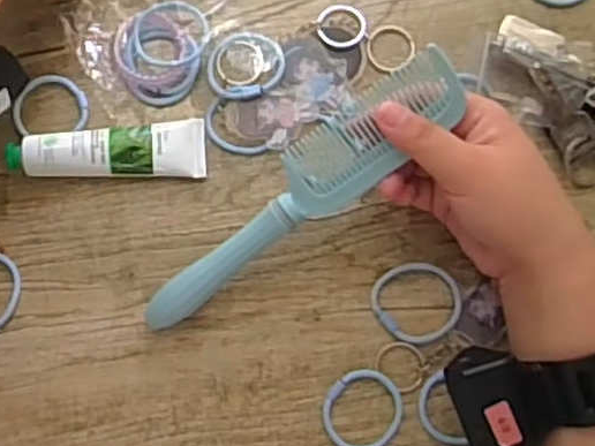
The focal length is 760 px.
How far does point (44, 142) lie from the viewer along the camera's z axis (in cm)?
46.0

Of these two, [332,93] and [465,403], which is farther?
[332,93]

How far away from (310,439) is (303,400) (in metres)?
0.02

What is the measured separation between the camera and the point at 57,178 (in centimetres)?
48.3

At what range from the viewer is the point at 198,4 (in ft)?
1.58

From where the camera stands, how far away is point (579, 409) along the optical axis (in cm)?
39.1

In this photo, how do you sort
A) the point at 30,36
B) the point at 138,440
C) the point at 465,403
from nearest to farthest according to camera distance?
the point at 465,403 < the point at 138,440 < the point at 30,36

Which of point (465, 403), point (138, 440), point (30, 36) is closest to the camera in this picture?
point (465, 403)

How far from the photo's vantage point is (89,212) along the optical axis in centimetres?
47.8

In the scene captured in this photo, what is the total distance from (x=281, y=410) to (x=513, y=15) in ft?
0.94

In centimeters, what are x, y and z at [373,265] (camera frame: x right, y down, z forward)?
(4.6, 2.6, 47.1)

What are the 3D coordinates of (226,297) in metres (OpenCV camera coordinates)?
(-0.044, 0.046, 0.467)

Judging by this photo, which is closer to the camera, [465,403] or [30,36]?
[465,403]

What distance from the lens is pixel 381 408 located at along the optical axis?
17.84 inches

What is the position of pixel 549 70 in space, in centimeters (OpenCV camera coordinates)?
(15.0, -9.1, 48.0)

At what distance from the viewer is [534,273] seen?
0.41m

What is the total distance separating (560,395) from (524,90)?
189mm

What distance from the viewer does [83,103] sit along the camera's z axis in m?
0.48

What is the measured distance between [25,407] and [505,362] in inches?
11.09

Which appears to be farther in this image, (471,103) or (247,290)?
(247,290)

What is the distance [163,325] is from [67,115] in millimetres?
152

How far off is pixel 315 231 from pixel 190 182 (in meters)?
0.08

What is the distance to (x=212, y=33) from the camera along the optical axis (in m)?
0.49
